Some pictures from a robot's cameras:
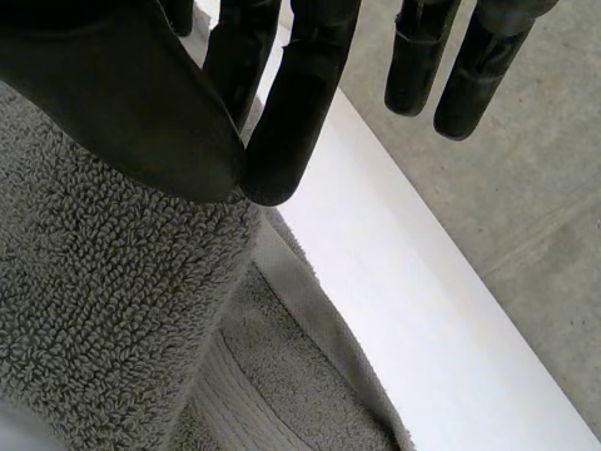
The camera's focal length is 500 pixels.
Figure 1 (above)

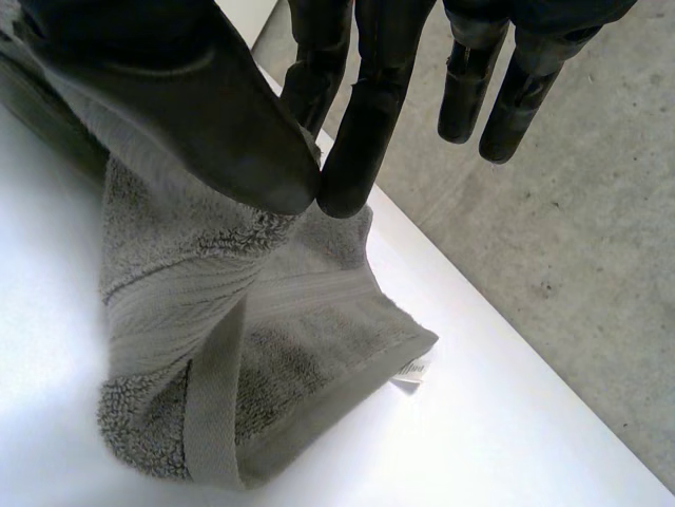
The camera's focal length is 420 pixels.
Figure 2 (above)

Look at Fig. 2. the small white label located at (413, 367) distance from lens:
13.9in
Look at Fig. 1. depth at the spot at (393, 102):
7.4in
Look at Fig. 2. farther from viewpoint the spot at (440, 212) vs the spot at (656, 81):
the spot at (440, 212)
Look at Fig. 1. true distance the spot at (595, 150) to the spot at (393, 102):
21.2in
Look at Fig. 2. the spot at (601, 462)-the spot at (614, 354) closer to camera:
the spot at (601, 462)
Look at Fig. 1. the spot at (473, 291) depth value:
24.6in
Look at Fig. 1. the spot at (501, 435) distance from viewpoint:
16.1in
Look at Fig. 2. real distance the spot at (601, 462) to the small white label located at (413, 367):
10.9in
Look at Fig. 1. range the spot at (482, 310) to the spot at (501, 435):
8.2in
